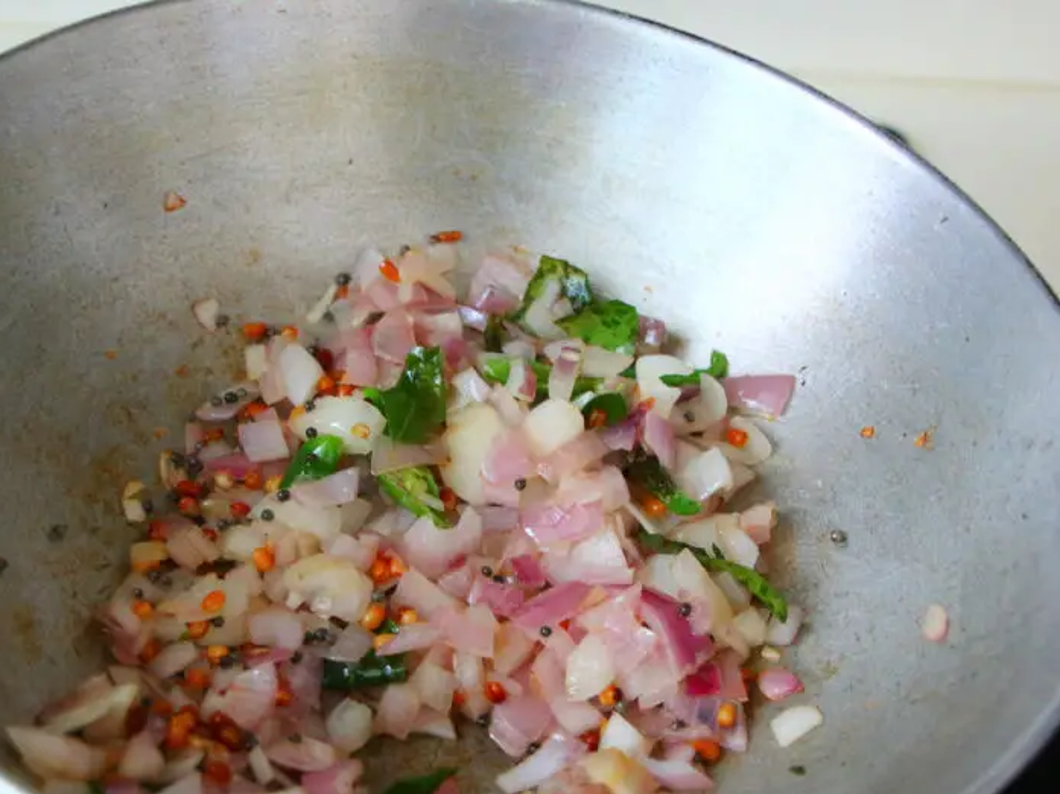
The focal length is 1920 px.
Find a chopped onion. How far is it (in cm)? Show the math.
Pixel: (87, 705)
Endpoints: (37, 724), (137, 686)
Size in the image = √((137 - 37)² + (724 - 686)²) = 107 px
Actual size ≈ 1.9 cm
Depth = focal length · actual size / size in the image = 1920 · 1.9 / 107 = 34.1 cm
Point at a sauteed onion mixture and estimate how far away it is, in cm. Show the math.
Pixel: (438, 587)
Endpoints: (46, 787), (793, 388)
Size in the image = √((793 - 46)² + (787 - 388)²) = 847 px
Actual size ≈ 16.4 cm
Depth = focal length · actual size / size in the image = 1920 · 16.4 / 847 = 37.2 cm
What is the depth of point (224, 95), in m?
0.380
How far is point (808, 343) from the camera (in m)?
0.385
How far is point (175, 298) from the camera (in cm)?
39.2
